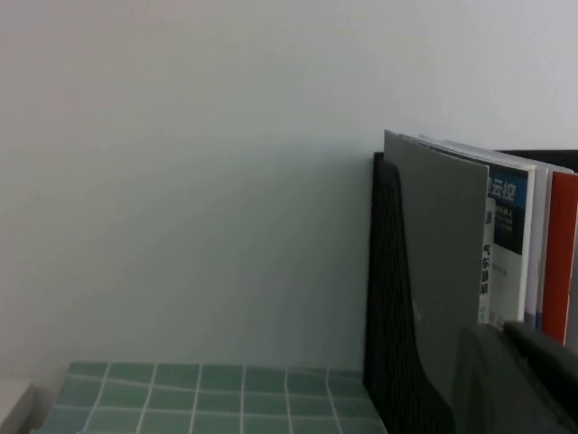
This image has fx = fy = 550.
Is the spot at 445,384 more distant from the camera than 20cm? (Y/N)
Y
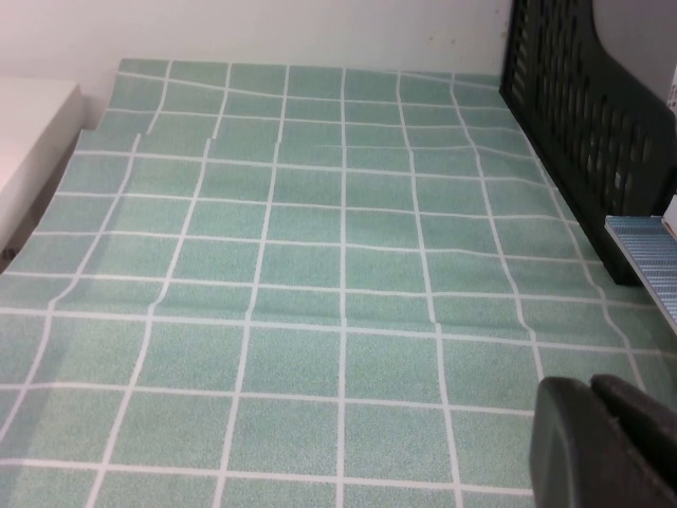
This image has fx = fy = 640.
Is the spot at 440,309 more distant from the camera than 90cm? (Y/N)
N
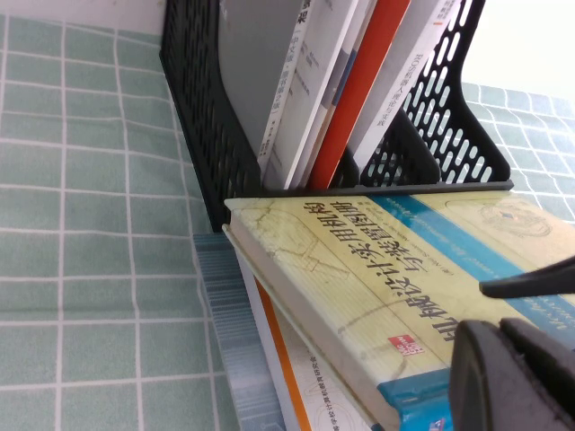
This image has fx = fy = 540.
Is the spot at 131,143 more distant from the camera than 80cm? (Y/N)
N
